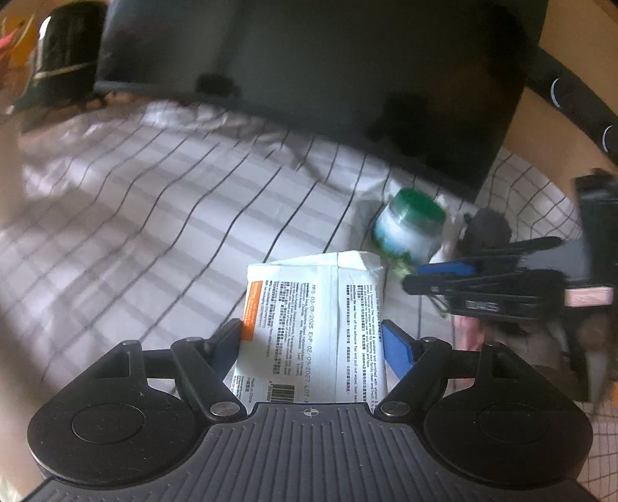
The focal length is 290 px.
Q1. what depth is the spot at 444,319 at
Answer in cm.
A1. About 29.7cm

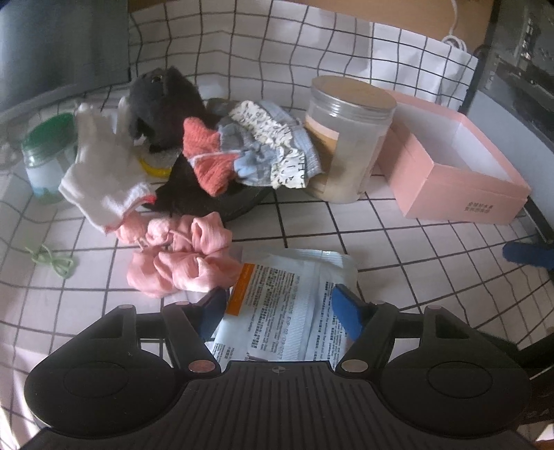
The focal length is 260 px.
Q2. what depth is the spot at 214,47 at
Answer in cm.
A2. About 28.4cm

